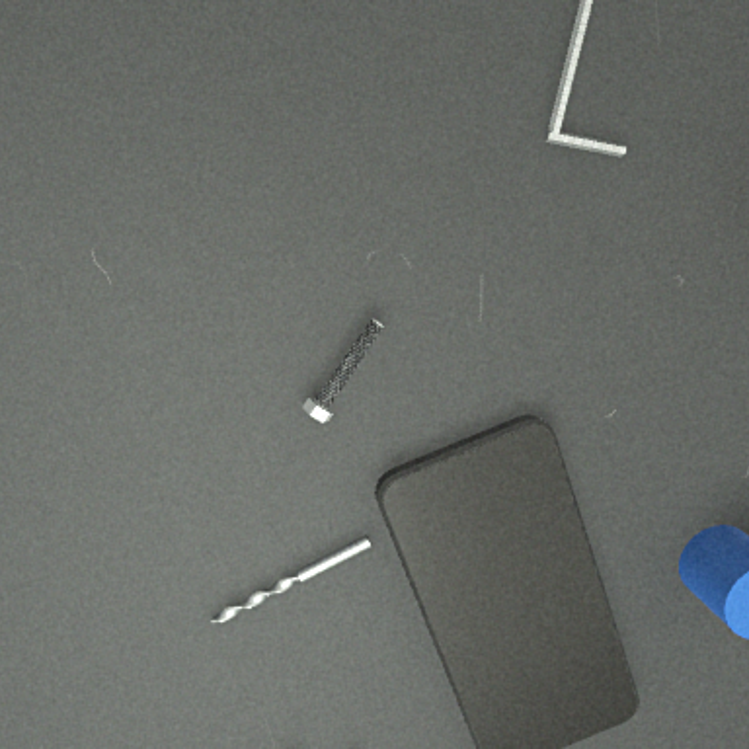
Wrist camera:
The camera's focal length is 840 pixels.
### Camera-to-drill bit at pixel (301, 576) range?
approximately 31.4 cm

### The hex key at pixel (564, 94): how do the jaws need to move on all three axes to get there?
8.0 cm to the right, then 4.3 cm up, then 22.0 cm forward

### Is the gap between the fingertips and the cylinder at pixel (740, 582) smaller than 20 cm? True or false?
false

### How far apart sideways are the gripper tips and the drill bit at pixel (301, 576), and in what direction?
0.7 cm to the left

### Closer to the TCP: the phone at pixel (510, 588) or the bolt at pixel (342, 373)?
the bolt

### On which side, left or right, of the fingers is the spot at (679, 110)?
right

### Homework: in the wrist camera image, how far above or below the gripper axis is the spot at (679, 110)?
3.7 cm up

